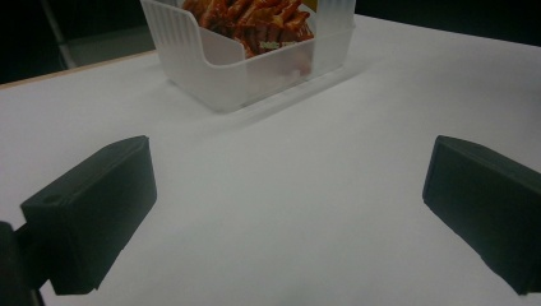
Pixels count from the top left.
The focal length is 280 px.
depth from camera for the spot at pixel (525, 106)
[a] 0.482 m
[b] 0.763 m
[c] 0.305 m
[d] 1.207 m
c

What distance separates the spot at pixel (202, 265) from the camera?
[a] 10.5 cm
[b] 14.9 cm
b

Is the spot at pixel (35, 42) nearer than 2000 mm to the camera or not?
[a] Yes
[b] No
a

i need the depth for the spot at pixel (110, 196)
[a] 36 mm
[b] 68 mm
b

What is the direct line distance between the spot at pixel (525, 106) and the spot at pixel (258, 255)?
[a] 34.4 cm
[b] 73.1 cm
a

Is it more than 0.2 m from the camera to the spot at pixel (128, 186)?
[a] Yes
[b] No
b

